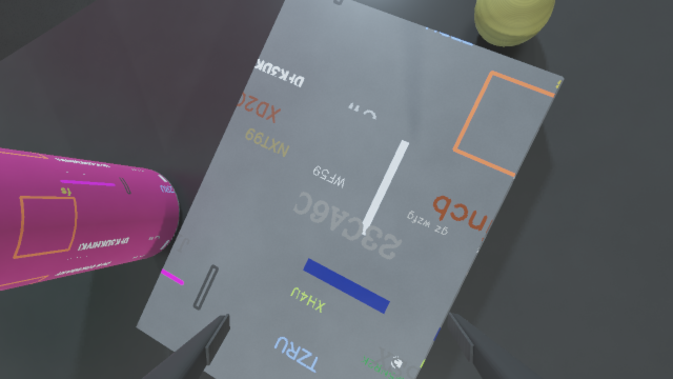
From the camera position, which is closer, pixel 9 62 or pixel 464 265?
pixel 464 265

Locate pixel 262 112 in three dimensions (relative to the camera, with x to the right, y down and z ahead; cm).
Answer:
(-4.4, -4.6, 19.1)

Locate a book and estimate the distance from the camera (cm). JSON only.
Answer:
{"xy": [347, 196], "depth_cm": 18.0}

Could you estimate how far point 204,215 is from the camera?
0.638ft

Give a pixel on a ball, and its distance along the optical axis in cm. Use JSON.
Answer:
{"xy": [511, 20], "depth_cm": 16.9}

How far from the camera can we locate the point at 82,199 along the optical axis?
6.26 inches

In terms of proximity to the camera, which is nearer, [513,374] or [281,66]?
[513,374]

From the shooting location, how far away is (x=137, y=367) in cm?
23.5

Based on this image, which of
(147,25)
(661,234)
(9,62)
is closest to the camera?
(661,234)

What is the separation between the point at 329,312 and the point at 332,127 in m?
0.103

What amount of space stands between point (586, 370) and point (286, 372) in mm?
172

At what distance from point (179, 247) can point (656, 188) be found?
11.05 inches

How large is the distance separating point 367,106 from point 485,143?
0.066 m

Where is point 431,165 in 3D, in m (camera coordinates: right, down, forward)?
(0.051, -0.013, 0.173)

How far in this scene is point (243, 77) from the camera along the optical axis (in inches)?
9.04

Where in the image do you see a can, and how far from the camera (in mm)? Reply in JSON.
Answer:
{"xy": [78, 216], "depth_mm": 155}

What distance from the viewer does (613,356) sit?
0.183 m

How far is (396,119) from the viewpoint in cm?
17.7

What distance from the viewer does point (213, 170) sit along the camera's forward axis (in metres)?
0.194

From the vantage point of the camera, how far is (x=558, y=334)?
0.188 metres
